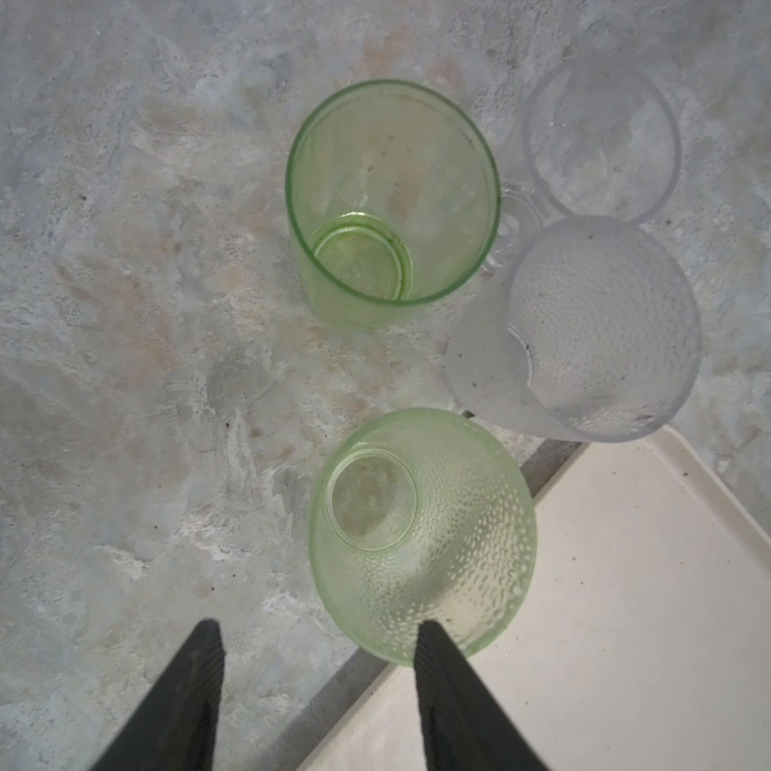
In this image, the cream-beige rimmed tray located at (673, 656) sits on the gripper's right.
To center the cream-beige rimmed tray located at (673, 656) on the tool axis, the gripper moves 0.180 metres to the right and 0.122 metres down.
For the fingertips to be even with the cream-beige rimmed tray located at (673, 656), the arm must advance 0.077 metres.
